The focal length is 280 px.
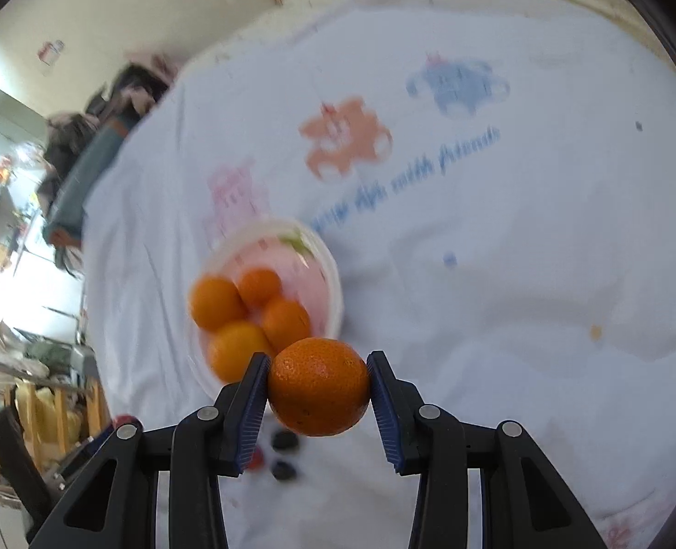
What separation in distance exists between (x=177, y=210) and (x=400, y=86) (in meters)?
0.386

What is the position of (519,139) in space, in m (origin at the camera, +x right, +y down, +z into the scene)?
(0.181, -0.134, 0.215)

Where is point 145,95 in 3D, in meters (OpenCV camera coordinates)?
(-0.631, -0.620, 0.649)

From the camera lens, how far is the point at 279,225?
0.958 feet

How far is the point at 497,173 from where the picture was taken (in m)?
0.217

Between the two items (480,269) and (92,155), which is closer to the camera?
(480,269)

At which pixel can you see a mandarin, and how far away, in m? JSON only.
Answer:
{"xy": [318, 386], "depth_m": 0.097}

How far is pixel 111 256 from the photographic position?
42.0 centimetres

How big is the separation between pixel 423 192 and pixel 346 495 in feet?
0.887

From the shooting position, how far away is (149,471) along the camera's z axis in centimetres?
5.4

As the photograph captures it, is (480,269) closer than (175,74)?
Yes

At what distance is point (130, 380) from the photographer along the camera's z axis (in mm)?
310

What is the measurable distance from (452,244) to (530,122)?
0.171 metres

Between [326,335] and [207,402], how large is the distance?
6.27 inches

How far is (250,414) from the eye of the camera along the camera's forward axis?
0.080m

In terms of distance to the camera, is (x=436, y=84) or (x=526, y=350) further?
(x=436, y=84)

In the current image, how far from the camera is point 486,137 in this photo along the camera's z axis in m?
0.233

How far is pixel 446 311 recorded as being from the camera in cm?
20.5
